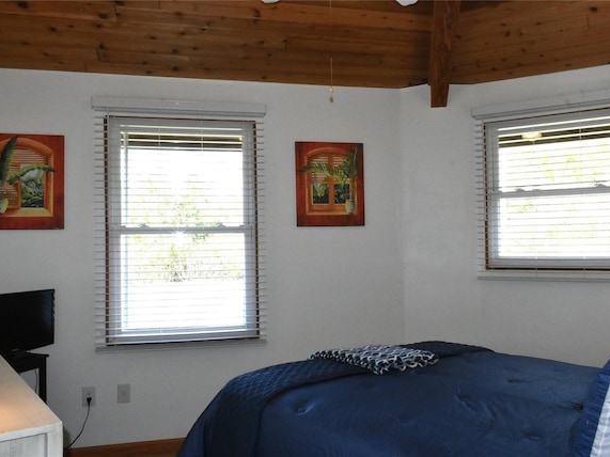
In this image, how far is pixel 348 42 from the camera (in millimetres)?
3654

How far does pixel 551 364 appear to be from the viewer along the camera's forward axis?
262cm

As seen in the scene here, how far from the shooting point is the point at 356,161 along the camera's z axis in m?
3.99

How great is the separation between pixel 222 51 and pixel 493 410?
2.53 meters

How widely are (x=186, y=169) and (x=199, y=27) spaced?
33.1 inches

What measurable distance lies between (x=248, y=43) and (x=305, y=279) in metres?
1.48

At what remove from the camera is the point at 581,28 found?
3.43 metres

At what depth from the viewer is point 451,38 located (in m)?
3.52

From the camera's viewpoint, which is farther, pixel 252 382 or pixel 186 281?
pixel 186 281

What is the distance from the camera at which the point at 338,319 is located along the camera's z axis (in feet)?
13.0

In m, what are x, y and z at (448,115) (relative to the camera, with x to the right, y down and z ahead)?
(0.94, -0.74, 4.01)

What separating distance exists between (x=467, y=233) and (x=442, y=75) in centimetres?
102

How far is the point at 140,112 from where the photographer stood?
3673 millimetres

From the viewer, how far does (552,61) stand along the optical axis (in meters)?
3.68

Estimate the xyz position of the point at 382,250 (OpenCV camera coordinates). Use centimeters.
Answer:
(52, 14, 404)

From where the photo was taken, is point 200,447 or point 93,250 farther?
point 93,250

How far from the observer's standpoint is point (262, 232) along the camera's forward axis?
3.84 metres

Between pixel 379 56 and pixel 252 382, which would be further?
pixel 379 56

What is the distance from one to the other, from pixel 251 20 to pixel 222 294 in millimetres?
1615

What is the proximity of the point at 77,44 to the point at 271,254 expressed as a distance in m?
1.64

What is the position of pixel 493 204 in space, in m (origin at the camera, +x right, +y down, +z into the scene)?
(1.21, -0.16, 3.94)
